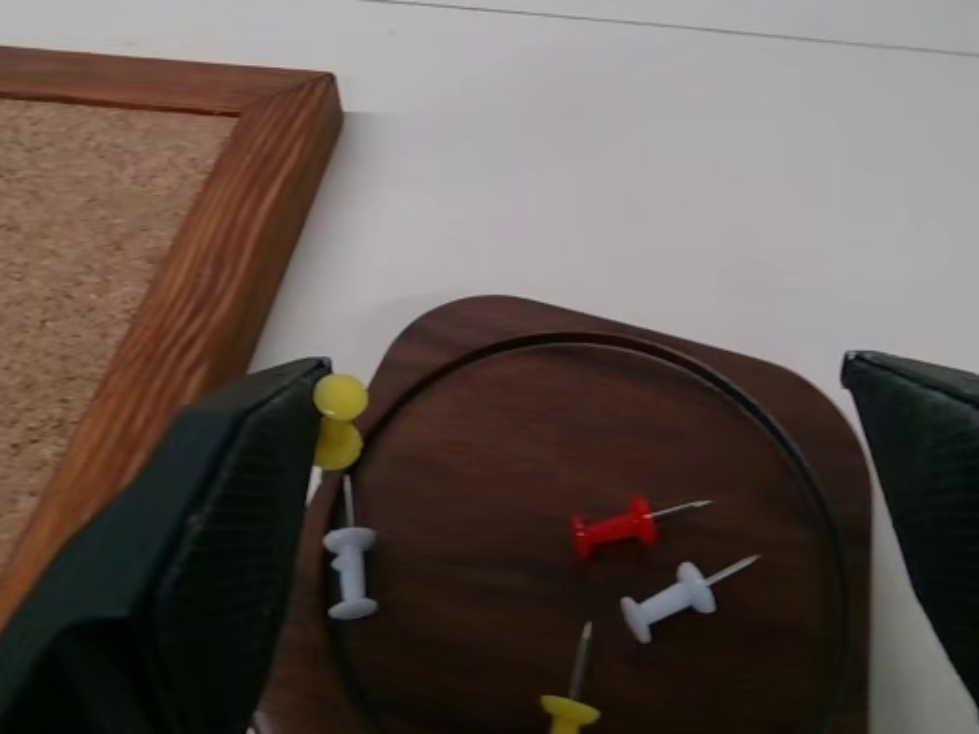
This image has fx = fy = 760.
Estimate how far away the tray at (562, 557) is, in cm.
13.8
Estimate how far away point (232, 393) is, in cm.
8.5
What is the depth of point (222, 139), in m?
0.18
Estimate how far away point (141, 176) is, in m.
0.17
